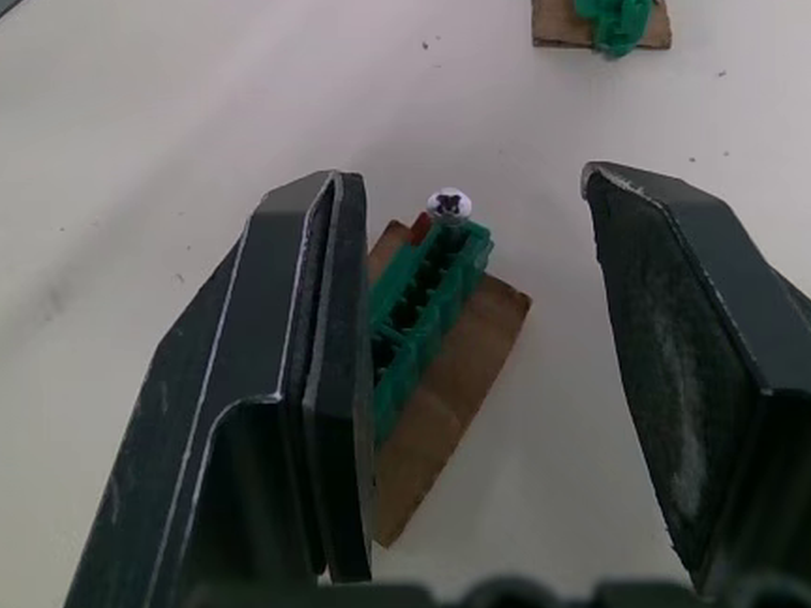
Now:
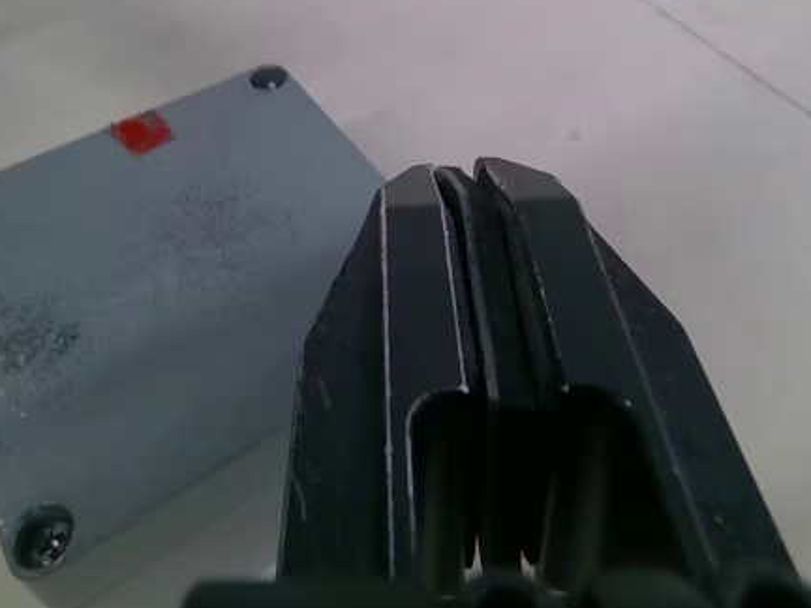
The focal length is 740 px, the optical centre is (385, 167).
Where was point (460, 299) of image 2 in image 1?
on the gripper
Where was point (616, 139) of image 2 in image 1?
out of view
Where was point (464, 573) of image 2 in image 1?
on the gripper
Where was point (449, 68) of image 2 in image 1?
out of view
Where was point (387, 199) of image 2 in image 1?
on the gripper
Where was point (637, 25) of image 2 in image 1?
out of view
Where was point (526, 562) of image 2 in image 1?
on the gripper
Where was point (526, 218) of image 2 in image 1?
on the gripper
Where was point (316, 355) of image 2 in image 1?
on the gripper
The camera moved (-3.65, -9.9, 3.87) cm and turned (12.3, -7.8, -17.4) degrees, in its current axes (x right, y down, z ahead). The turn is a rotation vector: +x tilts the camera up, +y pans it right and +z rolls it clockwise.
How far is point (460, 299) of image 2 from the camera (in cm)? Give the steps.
Same point in image 1: it moves with the camera, so can't triangulate
Depth by eye ≈ 6.6 cm
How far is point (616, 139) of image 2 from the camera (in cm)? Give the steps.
Same point in image 1: out of view, so can't triangulate
Depth by eye ≈ 20.7 cm
